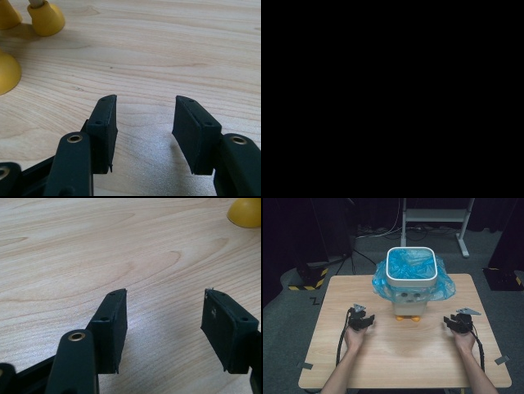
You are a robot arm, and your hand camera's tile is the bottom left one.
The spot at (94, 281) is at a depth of 5.6 inches.
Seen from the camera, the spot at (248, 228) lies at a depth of 6.8 inches.
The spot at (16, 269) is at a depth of 5.8 inches.
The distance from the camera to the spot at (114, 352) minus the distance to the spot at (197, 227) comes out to -3.9 inches.
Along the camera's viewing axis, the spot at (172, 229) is 6.8 inches out.
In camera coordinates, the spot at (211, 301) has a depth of 3.4 inches.
